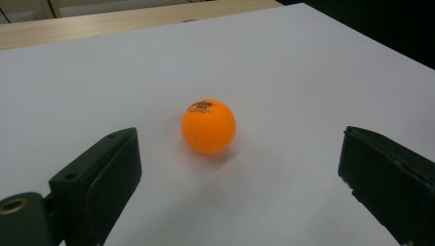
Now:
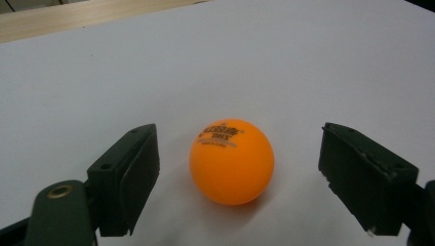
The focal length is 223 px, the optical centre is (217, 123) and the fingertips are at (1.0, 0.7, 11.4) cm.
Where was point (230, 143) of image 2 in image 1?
[207, 110]
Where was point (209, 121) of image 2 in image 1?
[196, 101]
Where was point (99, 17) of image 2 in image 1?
[95, 30]
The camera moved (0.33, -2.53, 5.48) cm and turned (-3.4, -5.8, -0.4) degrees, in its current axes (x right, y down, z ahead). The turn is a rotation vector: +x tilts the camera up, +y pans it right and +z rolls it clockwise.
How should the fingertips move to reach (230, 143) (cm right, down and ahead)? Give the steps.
In image 1: (207, 110)
Lens distortion: small
Corrected for the turn = (207, 110) rotated by (3.4, 5.8, 0.4) degrees = (230, 97)
Parallax in y = 97 − 143 = -46 px
Pixels from centre = 97 − 123 = -26 px
Depth = (focal length × move down − pixels from centre × move ahead) ÷ parallax = (223 × (-2.53) − (-26) × 5.48) ÷ (-46) = (-564.19 − (-142.48)) ÷ (-46) = -421.71 ÷ (-46) = 9.2 cm
Right of the camera = (x − centre x) × depth ÷ focal length = (230 − 217) × 9.2 ÷ 223 = 0.5 cm
Down from the camera = (y − centre y) × depth ÷ focal length = (143 − 123) × 9.2 ÷ 223 = 0.8 cm
Offset = (right, down, depth) − fingertips = (0.5, 0.8, 9.2) − (1.0, 0.7, 11.4) = (-0.5, 0.1, -2.2) cm
Would the fingertips close on that exact spot? yes
